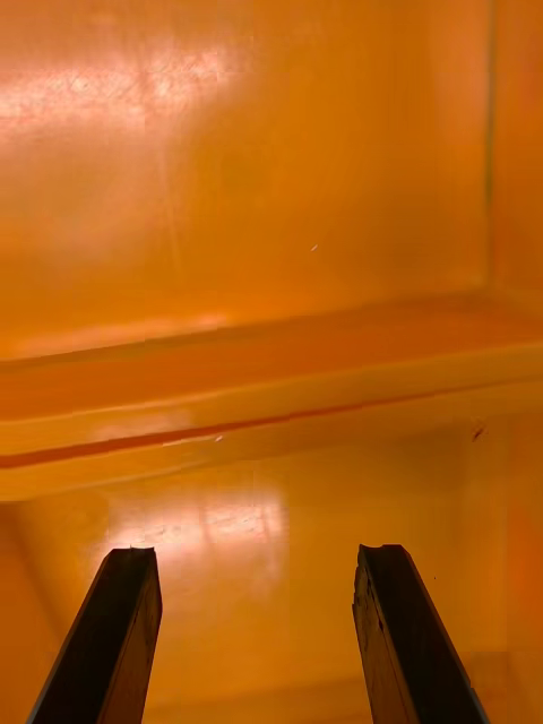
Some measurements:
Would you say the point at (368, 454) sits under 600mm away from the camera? Yes
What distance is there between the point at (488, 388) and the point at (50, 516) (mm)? 243mm
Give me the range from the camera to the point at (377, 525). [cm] 26.9cm
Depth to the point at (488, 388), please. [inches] 6.8in
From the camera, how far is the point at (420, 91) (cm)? 19.5cm
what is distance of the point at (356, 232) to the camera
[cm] 21.4cm
